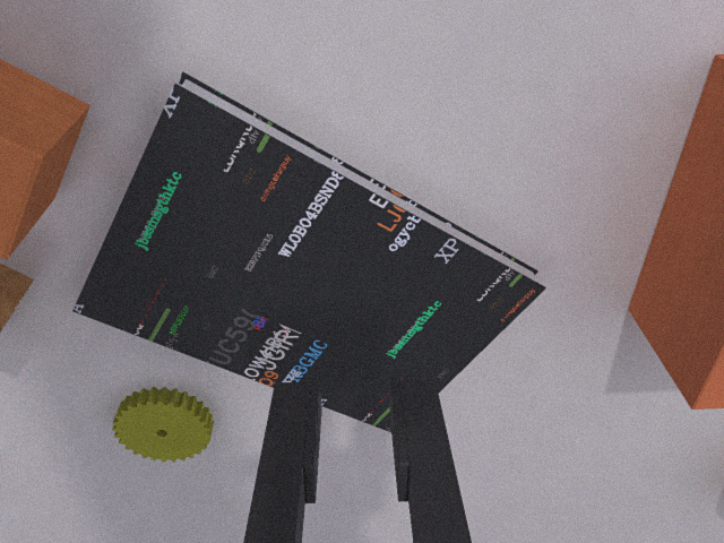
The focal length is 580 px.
what depth is point (242,232) at
[A] 345mm
[B] 229mm
-> B
From where this photo was taken, how far away is point (386,204)?
[A] 224mm
[B] 146mm
[C] 96mm
-> A
Camera-to-gear at (163,424) range?
[A] 755mm
[B] 477mm
[C] 301mm
-> C
Could you estimate how far the book at (293,263) is from the camera?
[A] 440mm
[B] 239mm
-> B
If I'm looking through this camera, how far away is point (350,522)?
[A] 198mm
[B] 382mm
-> B
Distance of point (337,57) from the lens?
[A] 203mm
[B] 401mm
-> A
What's the distance from my viewpoint to point (118,171)?
[A] 317mm
[B] 160mm
[C] 113mm
[D] 225mm
-> D
